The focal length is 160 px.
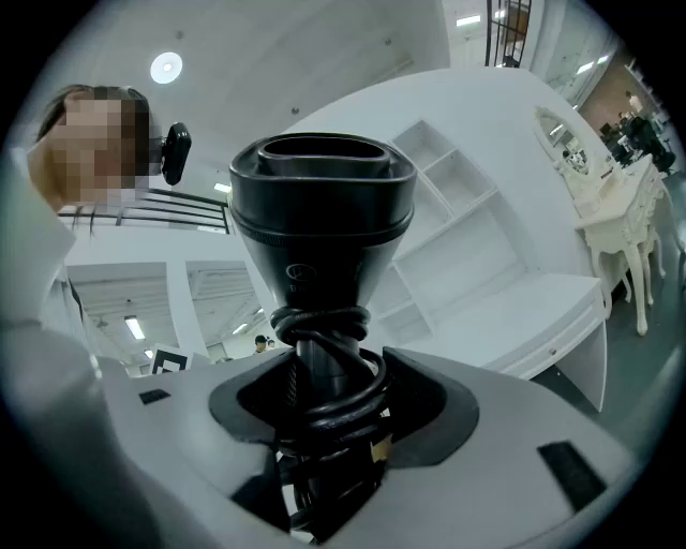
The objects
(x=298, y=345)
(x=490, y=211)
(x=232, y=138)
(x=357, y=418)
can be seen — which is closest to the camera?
(x=357, y=418)

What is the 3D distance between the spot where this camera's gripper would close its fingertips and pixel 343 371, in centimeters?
1.9

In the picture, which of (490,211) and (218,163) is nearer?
(490,211)

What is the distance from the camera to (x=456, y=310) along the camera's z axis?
36.30 inches

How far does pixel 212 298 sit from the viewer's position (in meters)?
2.46

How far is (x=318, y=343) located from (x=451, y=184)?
4.078 feet

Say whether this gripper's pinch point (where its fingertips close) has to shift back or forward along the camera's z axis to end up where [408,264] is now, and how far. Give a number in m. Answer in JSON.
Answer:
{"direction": "forward", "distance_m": 0.956}

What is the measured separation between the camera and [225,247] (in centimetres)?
186.6

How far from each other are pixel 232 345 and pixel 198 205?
4.86 m

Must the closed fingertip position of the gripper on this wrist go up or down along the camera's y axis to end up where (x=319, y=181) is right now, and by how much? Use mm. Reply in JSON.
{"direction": "up", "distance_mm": 83}

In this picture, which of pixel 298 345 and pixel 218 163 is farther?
pixel 218 163

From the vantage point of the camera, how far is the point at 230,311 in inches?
135.09

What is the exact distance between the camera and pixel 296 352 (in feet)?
0.33

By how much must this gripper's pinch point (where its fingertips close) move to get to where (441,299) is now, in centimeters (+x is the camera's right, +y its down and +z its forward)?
(64.4, 12.7, 86.2)

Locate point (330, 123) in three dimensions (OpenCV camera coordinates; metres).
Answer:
(-0.131, -1.431, 1.237)

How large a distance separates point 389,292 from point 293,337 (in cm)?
109.8

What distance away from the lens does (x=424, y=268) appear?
39.89 inches

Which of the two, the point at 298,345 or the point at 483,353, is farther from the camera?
the point at 483,353

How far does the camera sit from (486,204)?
2.541 ft

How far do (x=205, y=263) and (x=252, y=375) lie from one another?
2222mm

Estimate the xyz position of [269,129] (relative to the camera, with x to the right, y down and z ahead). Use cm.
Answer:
(-144.8, -277.6, 236.9)

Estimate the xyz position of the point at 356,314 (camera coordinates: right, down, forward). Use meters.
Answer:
(0.007, 0.025, 0.094)

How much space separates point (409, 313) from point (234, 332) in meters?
5.89

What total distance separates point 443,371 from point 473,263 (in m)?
1.11

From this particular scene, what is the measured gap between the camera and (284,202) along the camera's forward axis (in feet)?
0.17

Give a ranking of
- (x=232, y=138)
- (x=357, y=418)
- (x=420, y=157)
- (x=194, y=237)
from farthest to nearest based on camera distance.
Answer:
(x=232, y=138), (x=194, y=237), (x=420, y=157), (x=357, y=418)

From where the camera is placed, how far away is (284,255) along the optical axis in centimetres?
6.4
